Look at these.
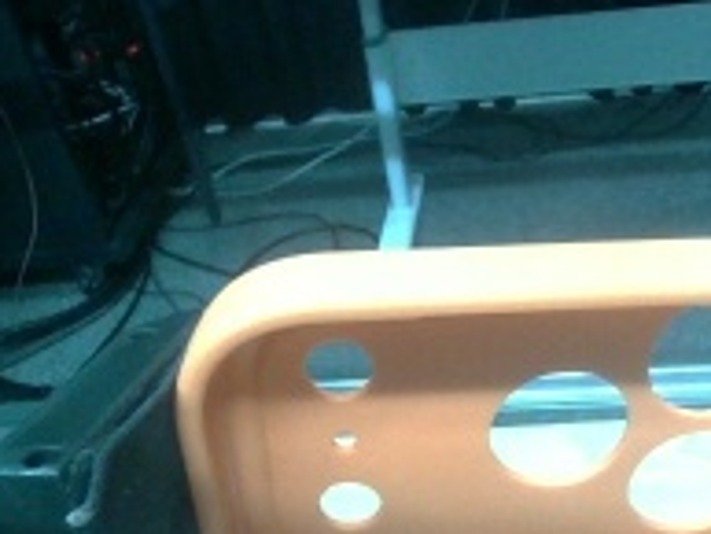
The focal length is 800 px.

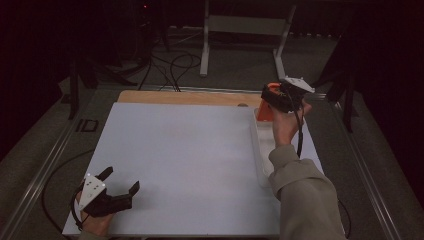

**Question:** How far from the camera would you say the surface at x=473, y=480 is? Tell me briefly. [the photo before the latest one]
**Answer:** Around 9 cm.

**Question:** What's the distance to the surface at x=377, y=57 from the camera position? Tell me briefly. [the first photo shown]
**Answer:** It's about 153 cm away.

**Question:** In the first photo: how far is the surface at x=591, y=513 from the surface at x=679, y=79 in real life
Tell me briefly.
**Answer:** It's about 160 cm.

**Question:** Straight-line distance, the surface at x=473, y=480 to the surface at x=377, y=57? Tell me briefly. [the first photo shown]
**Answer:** approx 150 cm

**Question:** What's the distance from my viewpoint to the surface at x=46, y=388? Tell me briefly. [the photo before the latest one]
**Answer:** About 147 cm from the camera.

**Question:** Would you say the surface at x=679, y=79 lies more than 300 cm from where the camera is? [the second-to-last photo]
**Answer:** no

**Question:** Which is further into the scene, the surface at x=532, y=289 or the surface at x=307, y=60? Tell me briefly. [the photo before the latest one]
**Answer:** The surface at x=307, y=60, by depth.

